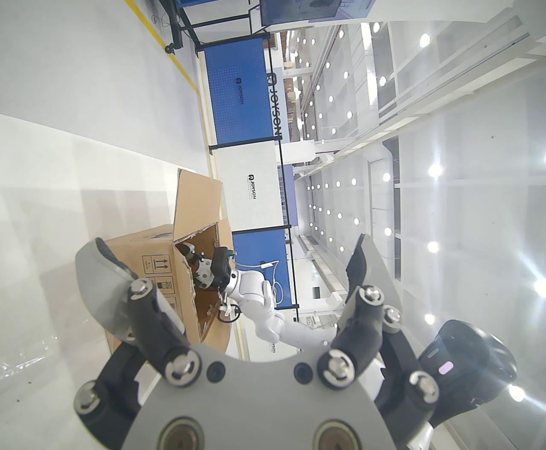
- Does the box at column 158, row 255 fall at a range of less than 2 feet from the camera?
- Yes
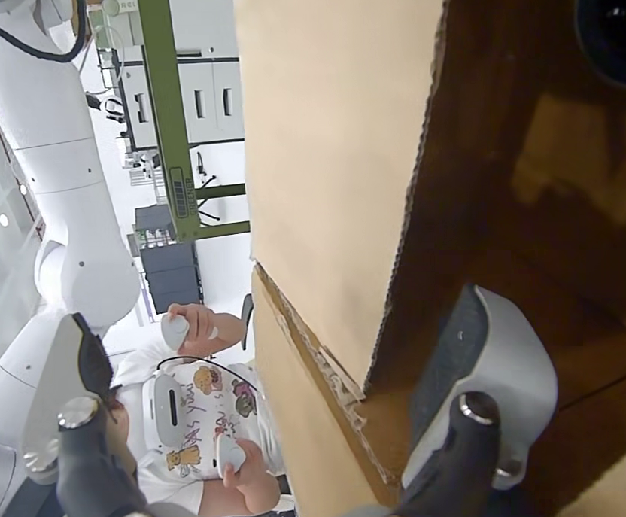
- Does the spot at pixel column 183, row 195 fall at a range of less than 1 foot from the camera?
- No
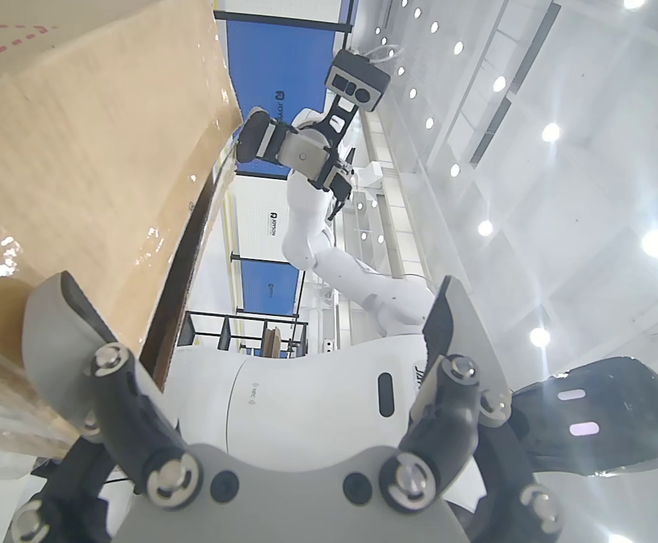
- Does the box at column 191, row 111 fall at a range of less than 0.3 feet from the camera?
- No
